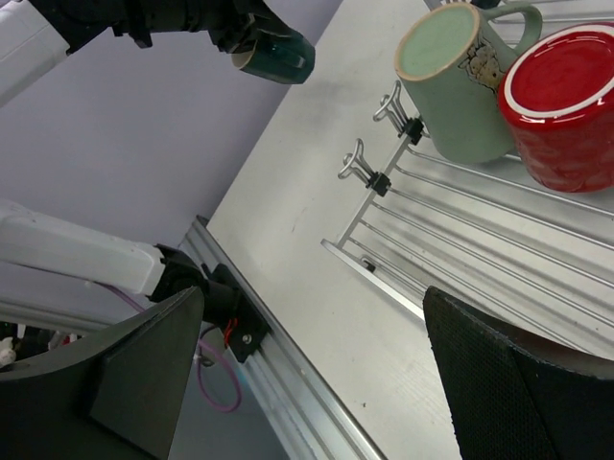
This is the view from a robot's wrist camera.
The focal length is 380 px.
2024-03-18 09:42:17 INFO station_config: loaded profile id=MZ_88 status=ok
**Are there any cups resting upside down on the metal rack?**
Yes, there are.

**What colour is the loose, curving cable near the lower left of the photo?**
Pinkish purple

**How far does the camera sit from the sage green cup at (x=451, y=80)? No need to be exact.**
285 mm

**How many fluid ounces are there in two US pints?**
Two US pints equal 32 US fluid ounces.

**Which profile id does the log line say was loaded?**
MZ_88

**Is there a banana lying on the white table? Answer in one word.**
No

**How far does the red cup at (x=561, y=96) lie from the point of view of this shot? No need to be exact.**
233 mm

